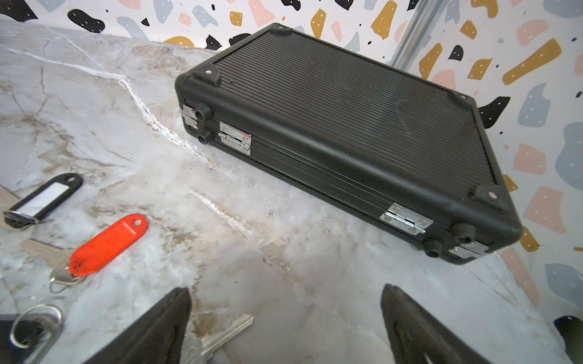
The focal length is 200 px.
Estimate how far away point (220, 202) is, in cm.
18.3
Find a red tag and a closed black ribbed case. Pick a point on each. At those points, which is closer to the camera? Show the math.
Red tag: at (109, 243), depth ≈ 14.6 cm
Closed black ribbed case: at (346, 126), depth ≈ 17.8 cm
Compare the depths: 14.6 < 17.8
Answer: red tag
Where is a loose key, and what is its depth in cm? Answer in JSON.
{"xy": [218, 337], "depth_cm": 12.8}
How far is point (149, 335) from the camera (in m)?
0.07
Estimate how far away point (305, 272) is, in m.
0.16
